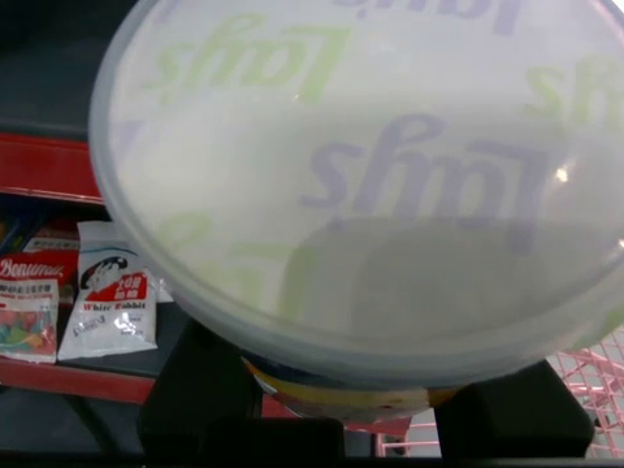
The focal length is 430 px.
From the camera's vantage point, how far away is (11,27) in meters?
0.357

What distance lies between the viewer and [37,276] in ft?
2.065

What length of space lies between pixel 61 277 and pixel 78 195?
442mm

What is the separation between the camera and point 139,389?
58.9 centimetres

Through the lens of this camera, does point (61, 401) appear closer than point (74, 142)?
No

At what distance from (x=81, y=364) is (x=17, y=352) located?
0.305 feet

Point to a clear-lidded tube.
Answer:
[390, 169]

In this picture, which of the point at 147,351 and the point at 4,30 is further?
the point at 147,351

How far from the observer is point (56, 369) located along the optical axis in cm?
58.7

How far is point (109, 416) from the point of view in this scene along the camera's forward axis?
0.926 m

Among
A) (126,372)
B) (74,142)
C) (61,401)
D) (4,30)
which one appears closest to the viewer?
(74,142)

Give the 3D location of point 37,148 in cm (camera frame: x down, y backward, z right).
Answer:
(-5.3, -25.8, -17.0)

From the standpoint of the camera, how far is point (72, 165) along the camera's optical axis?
0.259 m

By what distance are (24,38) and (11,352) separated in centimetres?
45.1

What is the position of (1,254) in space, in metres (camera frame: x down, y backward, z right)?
(0.032, -0.668, -0.497)

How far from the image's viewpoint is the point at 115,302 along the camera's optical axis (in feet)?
2.025

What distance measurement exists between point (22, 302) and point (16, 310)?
0.014 m

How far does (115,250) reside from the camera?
0.657 m
